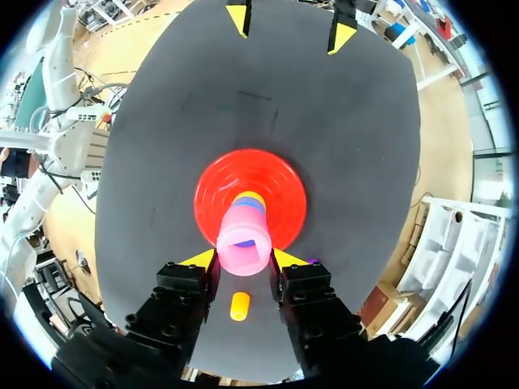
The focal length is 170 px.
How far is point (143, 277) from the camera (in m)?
0.30
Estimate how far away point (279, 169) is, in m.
0.23
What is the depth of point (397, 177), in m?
0.23
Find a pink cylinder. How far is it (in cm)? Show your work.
Position in the image: (247, 228)
Opposite edges: (217, 240), (270, 240)
Span in pixels = 270 - 217 = 53 px
Actual span ≈ 3.4 cm
Depth = focal length × actual span / span in pixels = 170 × 3.4 / 53 = 10.9 cm
